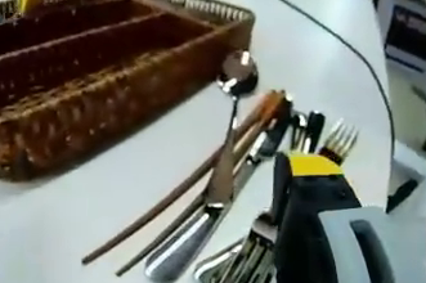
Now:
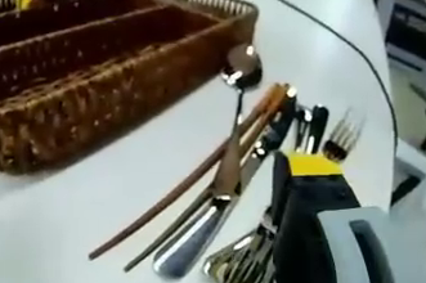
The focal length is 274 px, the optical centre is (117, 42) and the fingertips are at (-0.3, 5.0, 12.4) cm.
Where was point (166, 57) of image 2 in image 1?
[161, 66]
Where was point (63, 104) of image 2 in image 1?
[58, 114]
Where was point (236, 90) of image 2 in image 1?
[231, 97]
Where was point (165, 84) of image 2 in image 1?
[159, 93]
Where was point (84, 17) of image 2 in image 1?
[80, 25]
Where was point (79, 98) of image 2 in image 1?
[73, 108]
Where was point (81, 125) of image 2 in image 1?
[76, 134]
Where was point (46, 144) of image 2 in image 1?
[42, 153]
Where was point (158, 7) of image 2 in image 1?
[154, 14]
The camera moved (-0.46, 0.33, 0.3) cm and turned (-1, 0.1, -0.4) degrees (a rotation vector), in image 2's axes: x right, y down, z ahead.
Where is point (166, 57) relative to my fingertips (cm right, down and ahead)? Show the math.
In image 1: (161, 66)
Lens distortion: small
Without the rotation = (161, 66) rotated by (1, -0.1, 0.4) degrees = (160, 61)
Parallax in x = 160 - 166 = -6 px, too small to triangulate
Depth: about 20.3 cm
Right of the camera = (x - centre x) * depth / focal length = (166 - 117) * 20.3 / 274 = 3.6 cm
Down from the camera = (y - centre y) * depth / focal length = (57 - 42) * 20.3 / 274 = 1.1 cm
Offset = (right, down, depth) - fingertips = (3.6, 1.1, 20.3) - (-0.3, 5.0, 12.4) = (3.9, -3.9, 7.9) cm
Is that point where the fingertips would close? no
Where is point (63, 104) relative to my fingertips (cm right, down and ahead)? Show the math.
In image 1: (58, 114)
Lens distortion: small
Without the rotation = (58, 114) rotated by (1, -0.1, 0.4) degrees = (57, 109)
Parallax in x = 57 - 63 = -6 px, too small to triangulate
Depth: about 15.1 cm
Right of the camera: about -3.1 cm
Down from the camera: about 3.6 cm
Offset = (right, down, depth) - fingertips = (-3.1, 3.6, 15.1) - (-0.3, 5.0, 12.4) = (-2.8, -1.4, 2.7) cm
Is that point where the fingertips would close? no
